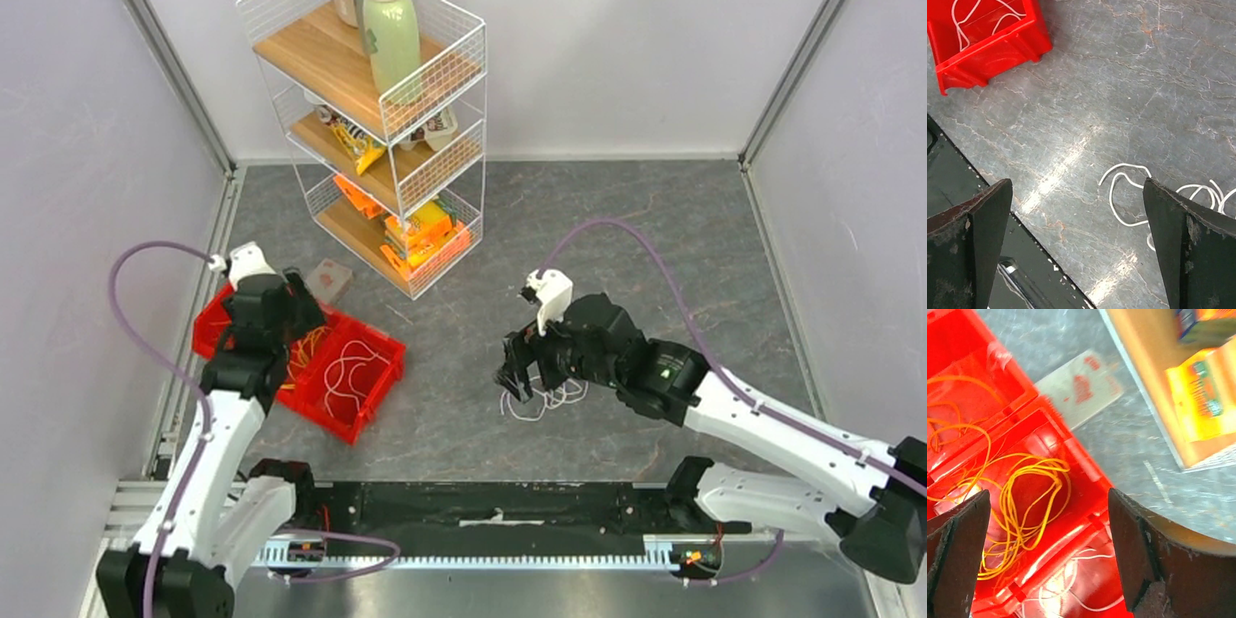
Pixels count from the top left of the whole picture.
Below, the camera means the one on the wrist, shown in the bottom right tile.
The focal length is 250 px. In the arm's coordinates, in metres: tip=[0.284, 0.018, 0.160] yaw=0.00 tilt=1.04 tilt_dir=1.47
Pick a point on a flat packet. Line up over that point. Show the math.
Flat packet: at (1080, 389)
Spot straight below the gripper: (1028, 502)
Error right in the image ≈ 0.057 m
Error up in the image ≈ 0.129 m
Image right, in the arm's axes = (cos(yaw), sin(yaw)) = (cos(0.00), sin(0.00)) = (1.000, 0.000)
Image up, in the arm's axes = (-sin(yaw), cos(yaw)) = (0.000, 1.000)
Move = error right × image right + error up × image up = 0.057 × (1.000, 0.000) + 0.129 × (0.000, 1.000) = (0.057, 0.129) m
Goal = tip + move = (0.284, 0.018) + (0.057, 0.129) = (0.341, 0.147) m
Length of the move = √(0.057² + 0.129²) = 0.141 m
Already lined up (within 0.02 m)? 0.141 ≥ 0.02, so no
